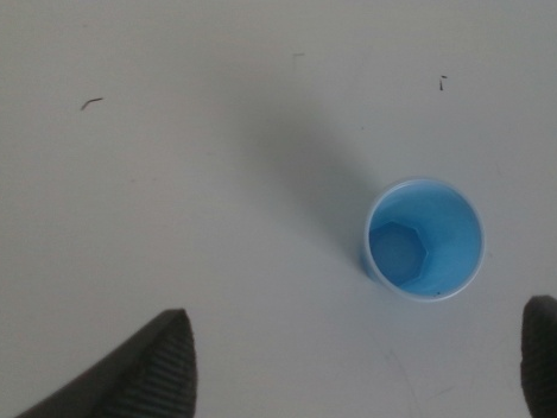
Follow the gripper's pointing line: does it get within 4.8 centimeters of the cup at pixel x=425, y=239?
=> nope
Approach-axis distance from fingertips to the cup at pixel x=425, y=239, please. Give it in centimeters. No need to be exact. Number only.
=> 24
